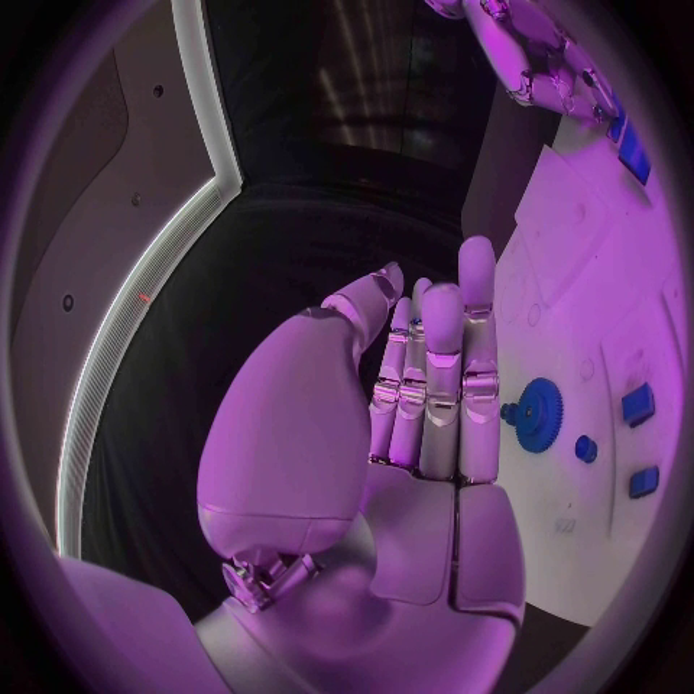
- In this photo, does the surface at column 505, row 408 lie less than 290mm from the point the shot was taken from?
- yes
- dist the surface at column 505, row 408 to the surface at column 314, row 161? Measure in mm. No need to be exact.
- 1248mm
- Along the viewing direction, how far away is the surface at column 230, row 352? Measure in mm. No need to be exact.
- 653mm
